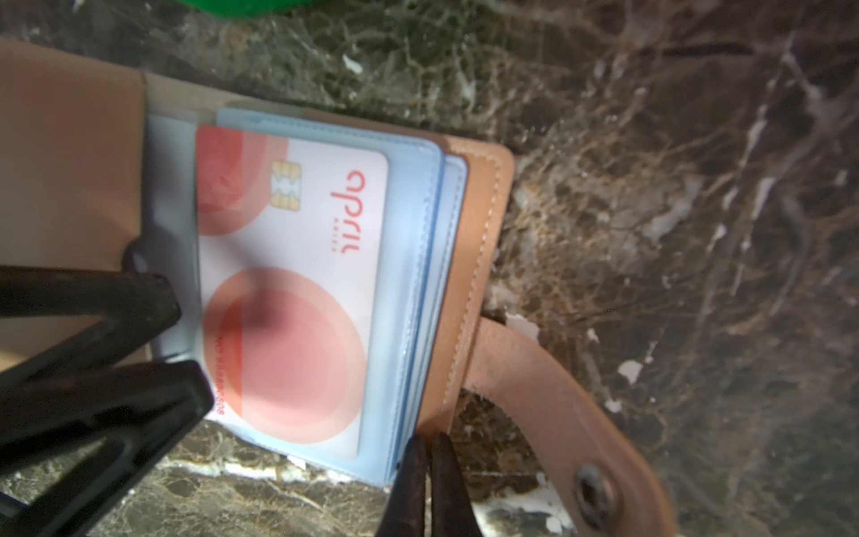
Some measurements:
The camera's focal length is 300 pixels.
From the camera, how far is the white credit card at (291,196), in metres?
0.074
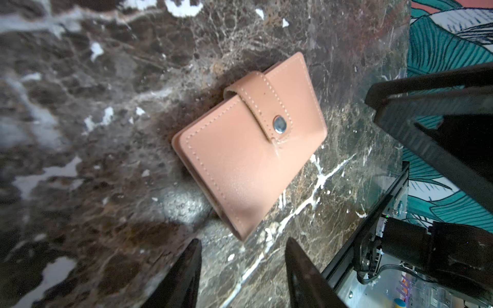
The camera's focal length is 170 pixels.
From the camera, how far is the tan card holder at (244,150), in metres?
0.094
